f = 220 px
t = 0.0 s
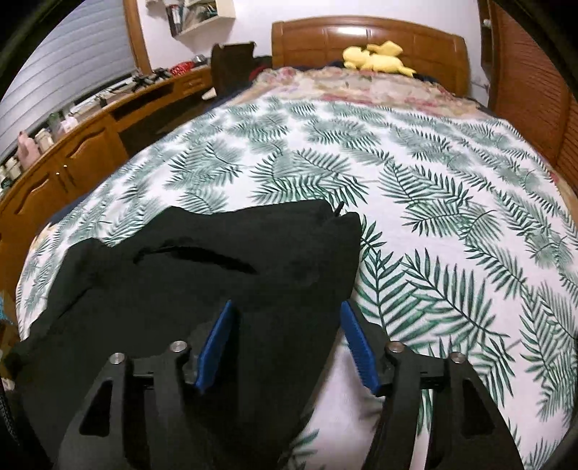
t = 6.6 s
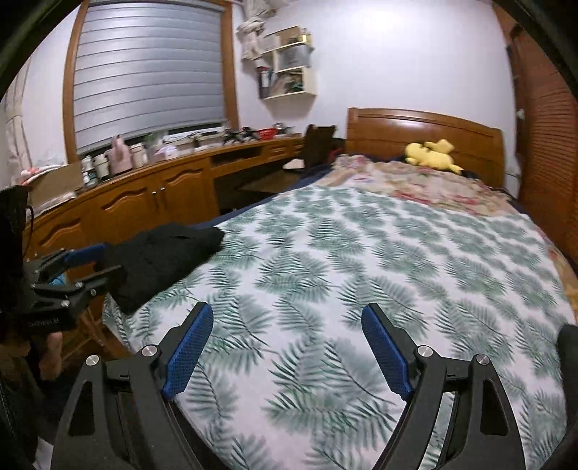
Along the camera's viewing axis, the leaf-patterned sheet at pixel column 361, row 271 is 39.3 cm out.
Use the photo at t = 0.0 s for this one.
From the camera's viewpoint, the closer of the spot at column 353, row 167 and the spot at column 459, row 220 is the spot at column 459, row 220.
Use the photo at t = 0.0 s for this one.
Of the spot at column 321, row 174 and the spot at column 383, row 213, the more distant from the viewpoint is the spot at column 321, row 174.
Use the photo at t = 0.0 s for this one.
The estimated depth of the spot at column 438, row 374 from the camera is 6.2 cm.
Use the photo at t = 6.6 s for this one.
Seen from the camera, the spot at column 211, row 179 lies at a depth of 128.8 cm.
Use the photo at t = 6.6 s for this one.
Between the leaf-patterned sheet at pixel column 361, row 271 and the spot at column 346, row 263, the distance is 3.7 cm.
